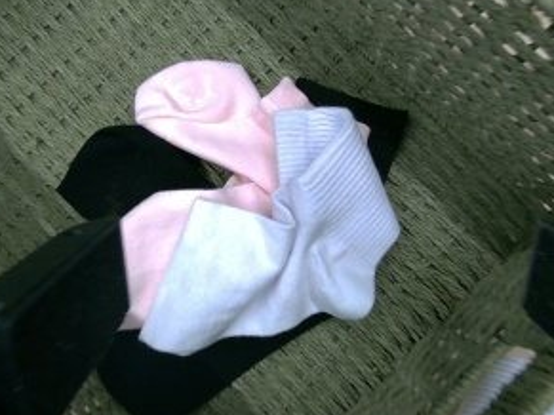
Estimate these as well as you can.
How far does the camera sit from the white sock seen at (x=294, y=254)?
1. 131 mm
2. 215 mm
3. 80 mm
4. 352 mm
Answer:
2
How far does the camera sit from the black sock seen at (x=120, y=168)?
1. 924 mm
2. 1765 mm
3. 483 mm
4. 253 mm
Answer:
4
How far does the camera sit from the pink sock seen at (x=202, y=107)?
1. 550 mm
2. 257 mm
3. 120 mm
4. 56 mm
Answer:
2
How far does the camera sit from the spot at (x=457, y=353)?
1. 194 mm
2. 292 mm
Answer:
1
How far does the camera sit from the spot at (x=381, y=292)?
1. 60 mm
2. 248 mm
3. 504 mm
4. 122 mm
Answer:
2
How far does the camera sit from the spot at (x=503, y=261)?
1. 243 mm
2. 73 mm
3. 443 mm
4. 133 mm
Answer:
1
